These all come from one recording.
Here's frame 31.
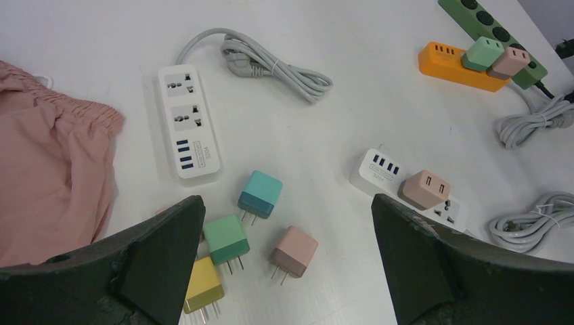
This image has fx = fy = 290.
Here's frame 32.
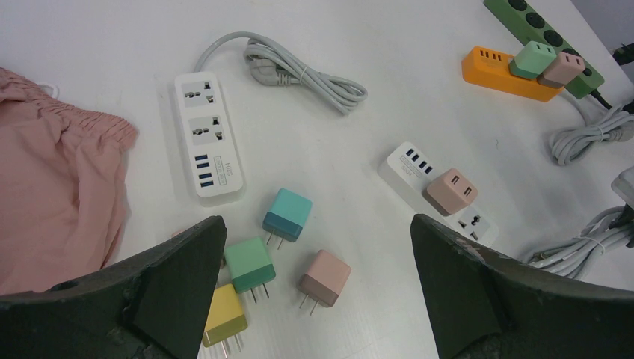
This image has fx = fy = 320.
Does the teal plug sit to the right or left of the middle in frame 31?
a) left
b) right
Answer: b
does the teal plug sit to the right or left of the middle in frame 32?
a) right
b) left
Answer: a
